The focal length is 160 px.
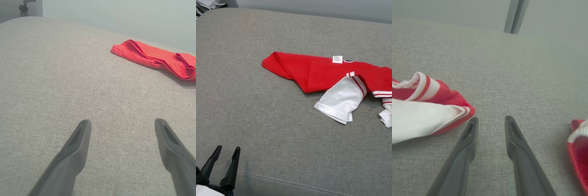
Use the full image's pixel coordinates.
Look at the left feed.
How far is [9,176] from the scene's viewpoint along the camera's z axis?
16.0cm

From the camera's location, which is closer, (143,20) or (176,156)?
(176,156)

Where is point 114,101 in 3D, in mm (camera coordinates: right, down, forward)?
(22, 5, 225)

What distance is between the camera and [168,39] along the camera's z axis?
27.69 inches

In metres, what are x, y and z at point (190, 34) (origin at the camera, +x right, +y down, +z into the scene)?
(0.410, -0.285, 0.667)

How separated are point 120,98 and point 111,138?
66 mm

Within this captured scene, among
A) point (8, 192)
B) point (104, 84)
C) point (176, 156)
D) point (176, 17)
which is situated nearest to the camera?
point (176, 156)

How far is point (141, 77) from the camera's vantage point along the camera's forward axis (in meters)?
0.274

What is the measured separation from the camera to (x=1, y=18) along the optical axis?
56.11 inches

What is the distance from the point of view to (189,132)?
20.1 cm

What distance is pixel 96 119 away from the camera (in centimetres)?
20.2

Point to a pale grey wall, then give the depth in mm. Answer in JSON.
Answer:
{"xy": [145, 7], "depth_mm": 645}

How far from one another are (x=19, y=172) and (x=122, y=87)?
6.47 inches

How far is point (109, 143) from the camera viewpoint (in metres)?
0.184

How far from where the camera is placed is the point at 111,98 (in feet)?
0.749

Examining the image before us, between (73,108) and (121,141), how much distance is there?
7.3 cm

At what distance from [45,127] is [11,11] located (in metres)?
1.711

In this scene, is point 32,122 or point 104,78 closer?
point 32,122
